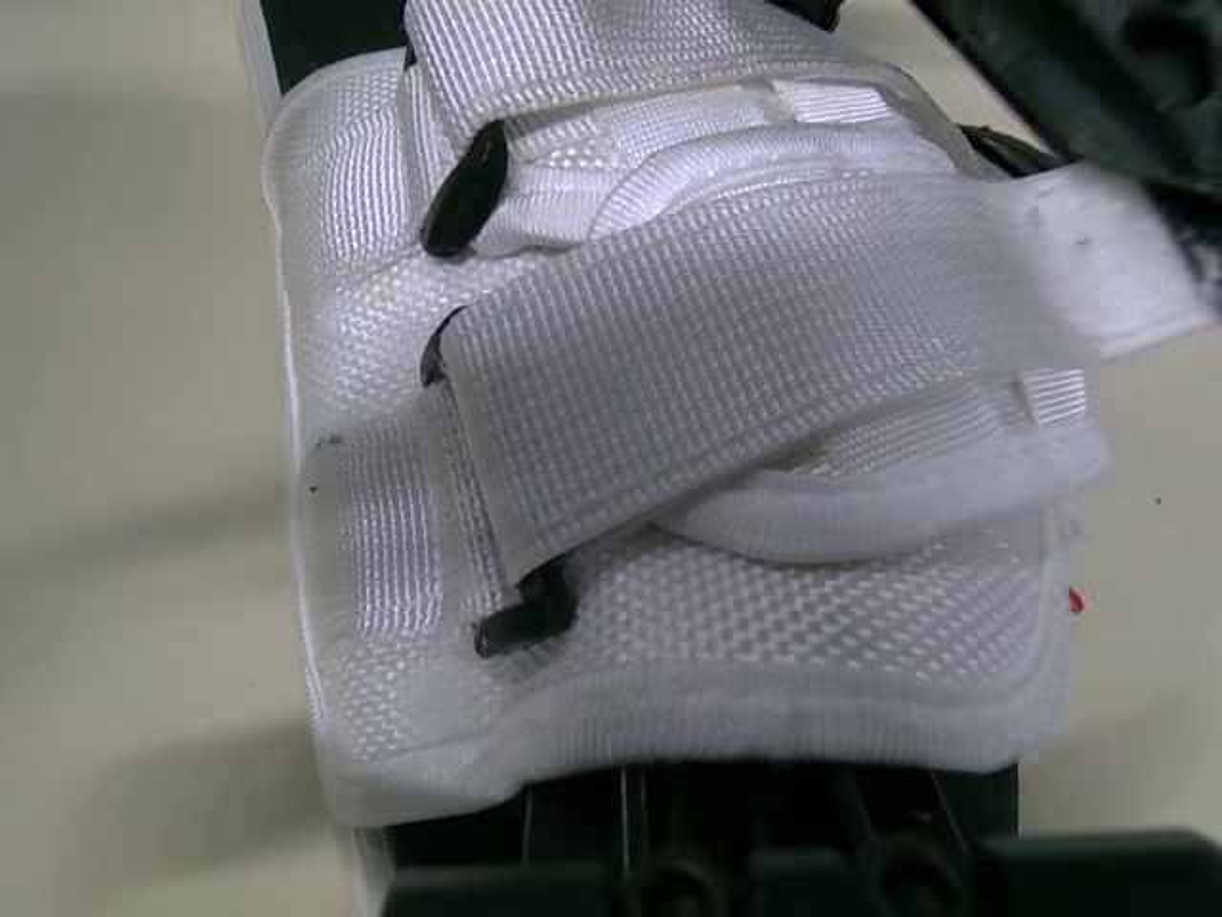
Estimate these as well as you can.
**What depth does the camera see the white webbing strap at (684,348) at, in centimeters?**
~6.3 centimeters

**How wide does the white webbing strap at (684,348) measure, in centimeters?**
~2.2 centimeters

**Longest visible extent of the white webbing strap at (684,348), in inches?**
~2.7 inches

